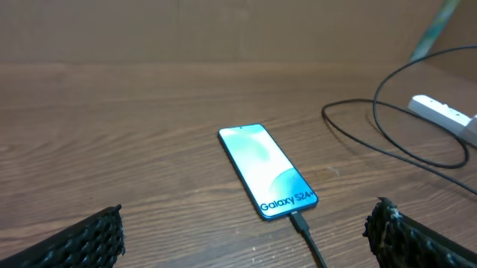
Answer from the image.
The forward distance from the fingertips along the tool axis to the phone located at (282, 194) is 14.9 cm.
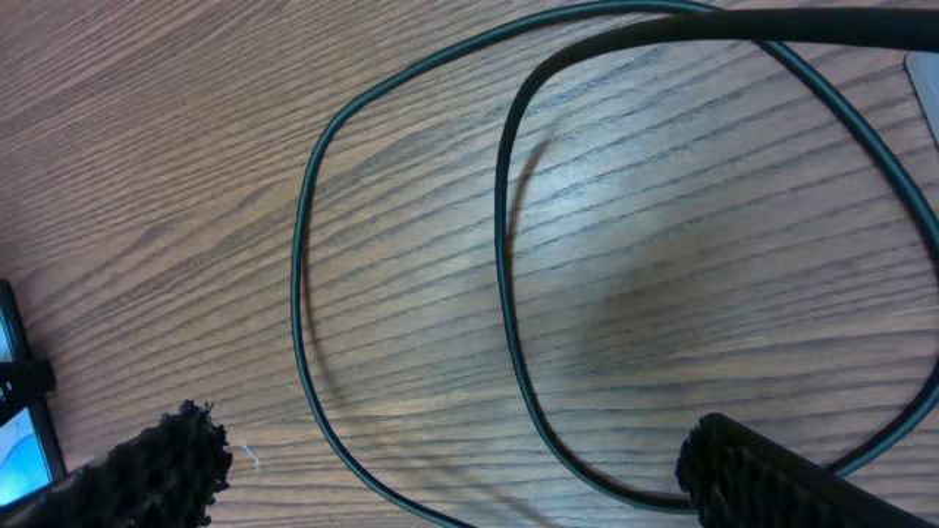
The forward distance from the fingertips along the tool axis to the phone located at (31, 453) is 14.8 cm.
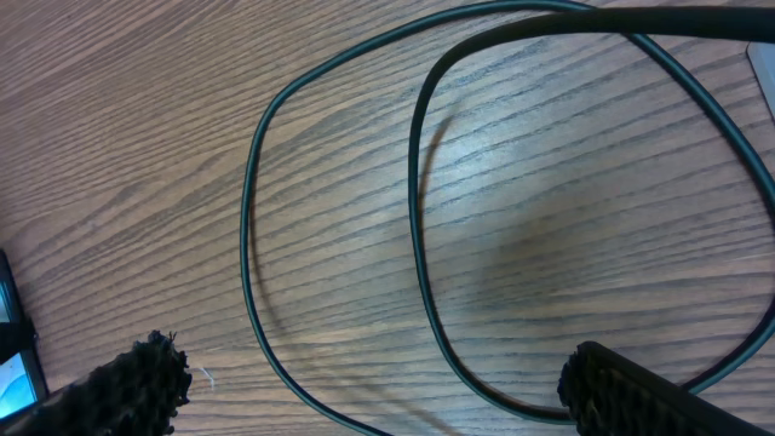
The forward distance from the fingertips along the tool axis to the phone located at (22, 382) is 14.4 cm.
